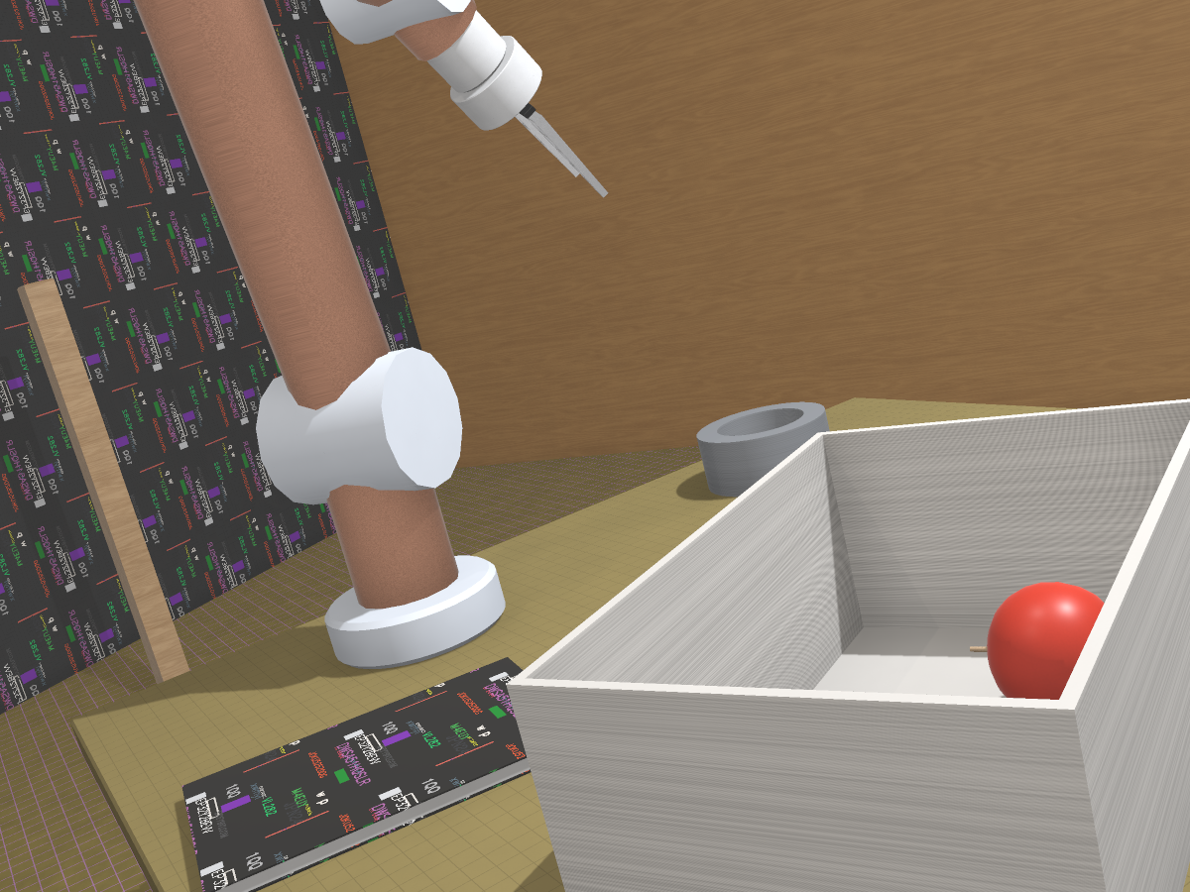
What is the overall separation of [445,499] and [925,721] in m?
4.284

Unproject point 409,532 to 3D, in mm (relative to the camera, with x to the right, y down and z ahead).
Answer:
(-128, 60, 843)

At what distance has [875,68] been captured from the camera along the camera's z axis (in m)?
3.665

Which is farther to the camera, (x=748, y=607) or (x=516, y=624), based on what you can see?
(x=516, y=624)

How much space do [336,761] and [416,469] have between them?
8.29 inches

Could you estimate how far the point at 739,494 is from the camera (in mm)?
1022

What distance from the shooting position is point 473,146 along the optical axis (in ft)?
14.814

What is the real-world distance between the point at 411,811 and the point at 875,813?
306 millimetres

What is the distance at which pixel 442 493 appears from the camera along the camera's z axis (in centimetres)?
469.7

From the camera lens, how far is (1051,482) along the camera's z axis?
2.029ft

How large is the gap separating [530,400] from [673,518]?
12.368 feet

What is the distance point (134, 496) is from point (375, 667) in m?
3.251

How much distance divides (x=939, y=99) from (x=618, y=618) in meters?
3.432

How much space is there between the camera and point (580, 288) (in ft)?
14.661

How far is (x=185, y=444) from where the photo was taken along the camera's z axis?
3995mm

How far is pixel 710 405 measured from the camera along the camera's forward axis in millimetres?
4338

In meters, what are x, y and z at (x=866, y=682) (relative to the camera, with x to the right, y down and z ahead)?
(0.141, 0.123, 0.637)

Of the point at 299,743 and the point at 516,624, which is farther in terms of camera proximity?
the point at 516,624

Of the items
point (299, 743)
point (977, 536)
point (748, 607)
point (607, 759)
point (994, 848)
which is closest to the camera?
point (994, 848)

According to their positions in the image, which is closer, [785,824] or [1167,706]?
[785,824]

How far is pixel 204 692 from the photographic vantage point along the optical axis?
0.883m

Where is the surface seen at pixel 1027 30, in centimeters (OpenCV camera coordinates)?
(120.8, -116.1, 341.3)

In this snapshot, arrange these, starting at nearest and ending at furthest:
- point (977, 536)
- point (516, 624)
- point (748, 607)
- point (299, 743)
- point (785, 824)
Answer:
point (785, 824) < point (748, 607) < point (977, 536) < point (299, 743) < point (516, 624)
